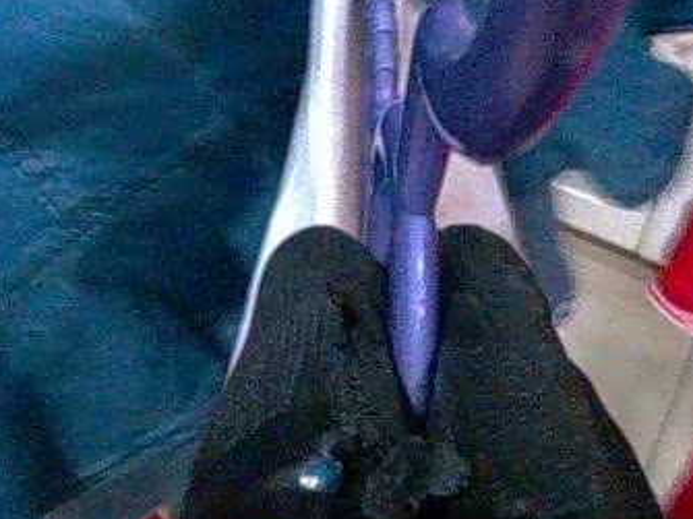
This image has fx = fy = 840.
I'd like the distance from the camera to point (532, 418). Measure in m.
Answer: Around 0.065 m.
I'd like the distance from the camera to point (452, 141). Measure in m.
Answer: Around 0.066 m.
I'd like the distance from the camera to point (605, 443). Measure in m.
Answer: Around 0.065 m.
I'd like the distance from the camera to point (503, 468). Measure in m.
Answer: Around 0.062 m.
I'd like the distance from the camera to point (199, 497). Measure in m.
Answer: Around 0.063 m.
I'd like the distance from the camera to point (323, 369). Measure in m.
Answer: Around 0.066 m.
